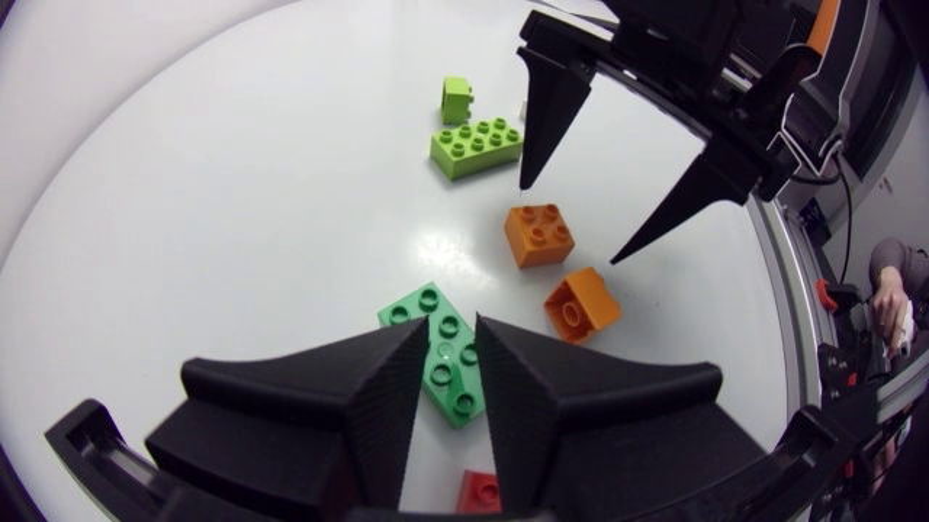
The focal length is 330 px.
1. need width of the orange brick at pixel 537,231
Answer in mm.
35 mm
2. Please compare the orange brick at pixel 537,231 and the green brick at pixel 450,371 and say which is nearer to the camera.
the green brick
